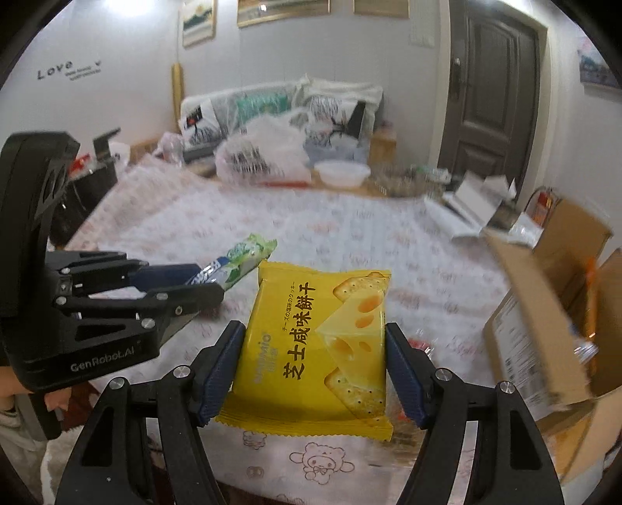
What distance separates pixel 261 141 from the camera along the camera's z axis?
1.519 ft

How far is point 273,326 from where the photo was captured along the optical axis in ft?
0.36

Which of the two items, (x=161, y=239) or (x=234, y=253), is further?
(x=161, y=239)

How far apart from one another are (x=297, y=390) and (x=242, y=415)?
2.9 centimetres

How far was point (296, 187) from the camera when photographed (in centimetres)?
53.6

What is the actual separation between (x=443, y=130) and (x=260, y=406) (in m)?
1.90

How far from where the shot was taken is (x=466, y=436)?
13.5cm

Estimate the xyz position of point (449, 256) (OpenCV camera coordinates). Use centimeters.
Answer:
(22.7, -1.3, 34.4)

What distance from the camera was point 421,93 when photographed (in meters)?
1.23

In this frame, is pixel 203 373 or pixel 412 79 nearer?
pixel 203 373

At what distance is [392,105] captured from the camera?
1347 millimetres

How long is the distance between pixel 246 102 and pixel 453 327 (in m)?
1.86

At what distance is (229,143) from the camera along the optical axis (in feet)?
1.58

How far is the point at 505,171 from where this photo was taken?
1.45 m

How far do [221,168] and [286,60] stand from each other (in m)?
1.53

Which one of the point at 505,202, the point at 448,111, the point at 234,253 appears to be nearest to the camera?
the point at 234,253

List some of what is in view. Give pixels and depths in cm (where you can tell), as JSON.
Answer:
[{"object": "white bowl", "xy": [342, 173], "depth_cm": 57.4}, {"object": "open cardboard box", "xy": [544, 311]}, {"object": "white plastic bag", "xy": [264, 155], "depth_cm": 46.8}, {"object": "yellow cheese cracker packet", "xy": [317, 346], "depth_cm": 10.4}, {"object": "candy pack", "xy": [243, 258], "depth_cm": 17.6}]

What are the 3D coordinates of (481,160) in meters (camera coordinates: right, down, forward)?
(1.455, -0.881, 1.500)
